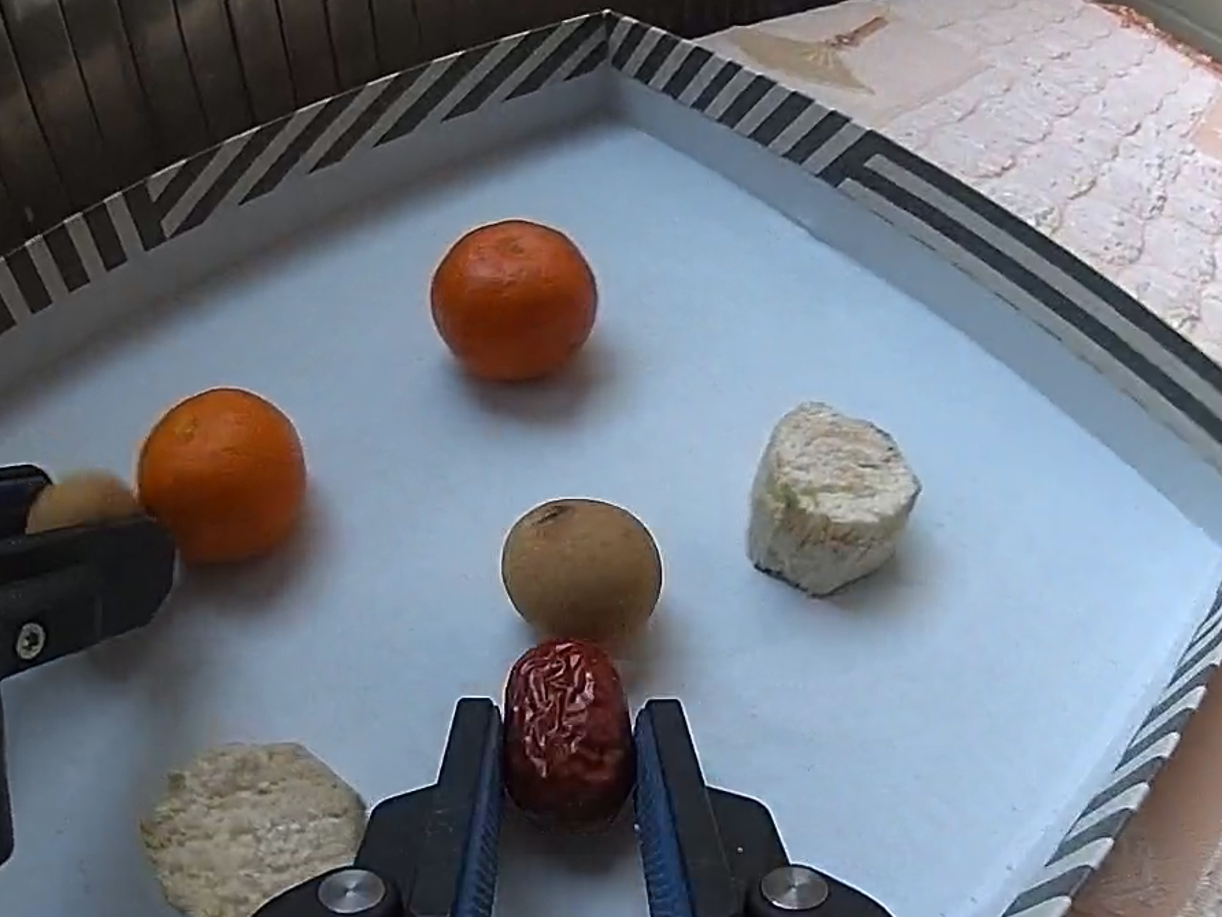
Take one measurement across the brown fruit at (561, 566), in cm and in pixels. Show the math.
Physical span ~ 2.5 cm
Endpoints: (501, 559), (661, 579)
Span in the image = sqrt((661 - 501)**2 + (579 - 559)**2) = 161 px
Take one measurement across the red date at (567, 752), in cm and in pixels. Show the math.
Physical span ~ 2.7 cm
Endpoints: (567, 640), (567, 825)
Span in the image = 825 - 640 = 185 px
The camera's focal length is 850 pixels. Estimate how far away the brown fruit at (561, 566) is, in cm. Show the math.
Depth = focal length * physical span / span in the image = 850 * 2.5 / 161 = 13.2 cm
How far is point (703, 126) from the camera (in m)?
0.218
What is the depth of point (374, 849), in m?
0.086
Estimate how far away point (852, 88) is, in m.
0.273
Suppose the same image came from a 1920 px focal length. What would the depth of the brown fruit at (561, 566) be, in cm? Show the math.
Depth = focal length * physical span / span in the image = 1920 * 2.5 / 161 = 29.8 cm
